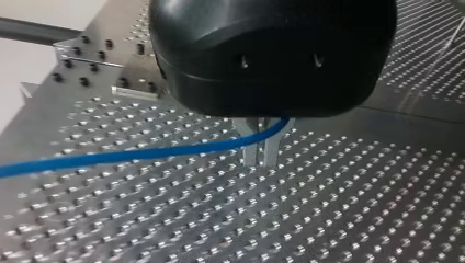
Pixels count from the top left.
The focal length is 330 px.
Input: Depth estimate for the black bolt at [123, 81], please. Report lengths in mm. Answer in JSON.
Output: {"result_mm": 376}
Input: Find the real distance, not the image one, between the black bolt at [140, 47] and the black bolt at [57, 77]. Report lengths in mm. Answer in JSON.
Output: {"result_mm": 111}
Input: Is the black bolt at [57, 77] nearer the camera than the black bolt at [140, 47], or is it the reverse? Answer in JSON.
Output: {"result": "black bolt at [57, 77]"}
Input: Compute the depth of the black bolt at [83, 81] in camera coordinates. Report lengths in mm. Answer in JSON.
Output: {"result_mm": 372}
